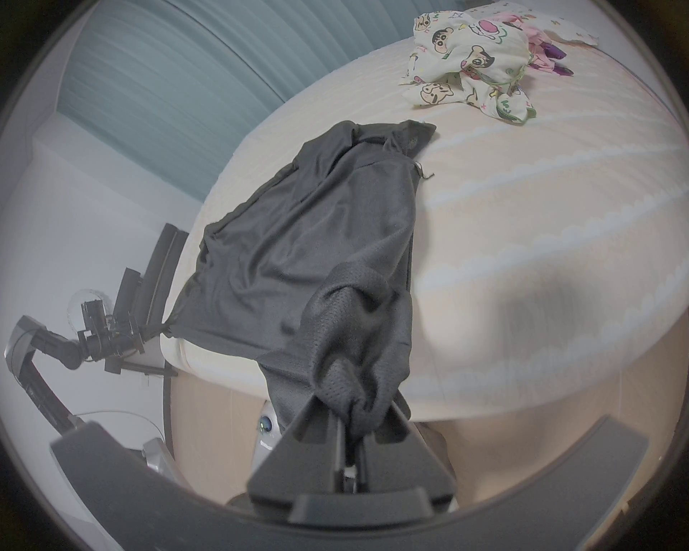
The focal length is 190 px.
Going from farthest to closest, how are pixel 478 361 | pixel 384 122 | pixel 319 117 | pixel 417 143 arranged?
pixel 319 117 → pixel 384 122 → pixel 417 143 → pixel 478 361

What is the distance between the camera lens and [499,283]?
107 mm

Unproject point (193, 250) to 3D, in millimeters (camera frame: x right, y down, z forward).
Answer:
(-533, -91, 546)

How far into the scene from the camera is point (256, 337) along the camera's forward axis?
194 millimetres

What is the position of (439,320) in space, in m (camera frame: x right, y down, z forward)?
(0.068, 0.031, 0.121)

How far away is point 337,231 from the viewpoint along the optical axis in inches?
6.97

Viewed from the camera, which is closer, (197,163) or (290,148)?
(290,148)

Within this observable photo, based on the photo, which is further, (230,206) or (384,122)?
(230,206)

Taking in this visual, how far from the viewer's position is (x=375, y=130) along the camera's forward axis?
0.701 ft

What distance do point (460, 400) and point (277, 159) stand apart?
1.793 ft

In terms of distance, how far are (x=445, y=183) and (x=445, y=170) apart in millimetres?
19

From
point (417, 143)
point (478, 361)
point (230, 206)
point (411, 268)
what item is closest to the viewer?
point (478, 361)

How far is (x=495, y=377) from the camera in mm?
92

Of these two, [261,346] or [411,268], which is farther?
[261,346]

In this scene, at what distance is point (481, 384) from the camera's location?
9.6cm

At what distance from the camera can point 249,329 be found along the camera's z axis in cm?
20.5

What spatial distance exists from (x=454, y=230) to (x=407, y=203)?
4.6 centimetres

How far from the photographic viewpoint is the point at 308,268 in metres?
0.179

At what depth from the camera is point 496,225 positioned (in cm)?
11.8

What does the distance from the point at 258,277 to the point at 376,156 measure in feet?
0.652

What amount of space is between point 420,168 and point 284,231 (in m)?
0.182

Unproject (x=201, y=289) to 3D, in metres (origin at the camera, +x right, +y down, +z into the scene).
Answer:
(-0.307, 0.028, 0.342)

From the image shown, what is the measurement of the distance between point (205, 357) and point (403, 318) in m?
0.337
